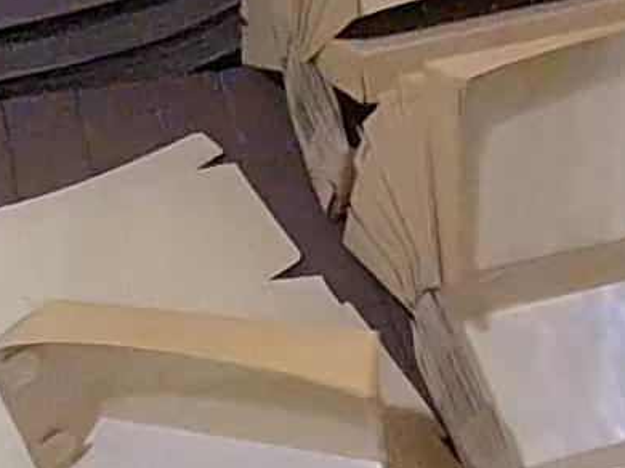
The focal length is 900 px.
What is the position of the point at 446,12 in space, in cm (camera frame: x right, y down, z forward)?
(7.4, -12.4, 55.0)

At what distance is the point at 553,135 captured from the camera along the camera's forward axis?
1.595ft

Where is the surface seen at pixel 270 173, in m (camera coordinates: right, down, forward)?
(-0.032, -0.042, 0.663)

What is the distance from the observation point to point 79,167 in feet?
2.18

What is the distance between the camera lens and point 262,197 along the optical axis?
645mm

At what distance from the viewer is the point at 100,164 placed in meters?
0.67

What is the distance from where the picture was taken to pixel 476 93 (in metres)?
0.47

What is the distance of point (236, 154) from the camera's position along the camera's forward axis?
674 mm

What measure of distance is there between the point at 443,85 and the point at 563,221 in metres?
0.12

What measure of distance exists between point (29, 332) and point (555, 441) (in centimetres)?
29.1

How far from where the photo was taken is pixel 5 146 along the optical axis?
0.67 metres

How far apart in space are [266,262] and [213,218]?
5.1cm

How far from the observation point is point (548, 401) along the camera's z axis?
514 mm

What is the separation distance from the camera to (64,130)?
0.69m

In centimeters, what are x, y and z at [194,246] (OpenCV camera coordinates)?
(-8.1, 0.9, 60.8)
